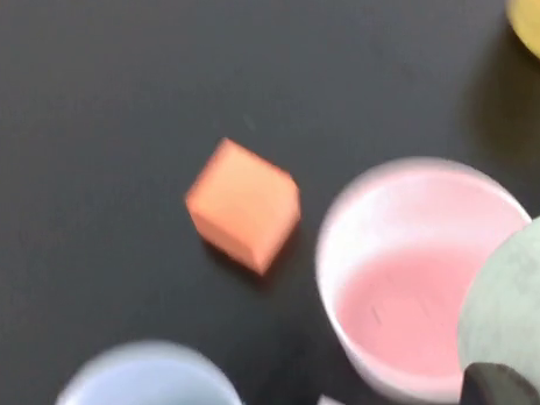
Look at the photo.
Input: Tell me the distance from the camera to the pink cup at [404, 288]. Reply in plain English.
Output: The pink cup at [404, 288] lies at roughly 0.323m from the camera.
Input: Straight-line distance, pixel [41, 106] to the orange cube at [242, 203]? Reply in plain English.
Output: The distance of pixel [41, 106] from the orange cube at [242, 203] is about 0.151m.
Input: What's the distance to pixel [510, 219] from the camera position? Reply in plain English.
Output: Measured from the camera, pixel [510, 219] is 0.281m away.
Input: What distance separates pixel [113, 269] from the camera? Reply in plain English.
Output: From where the picture was taken, pixel [113, 269] is about 0.346m away.
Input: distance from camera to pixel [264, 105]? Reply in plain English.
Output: The range from the camera to pixel [264, 105] is 0.383m.
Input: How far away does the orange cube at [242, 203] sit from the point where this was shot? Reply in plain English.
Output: The photo places the orange cube at [242, 203] at a depth of 0.311m.
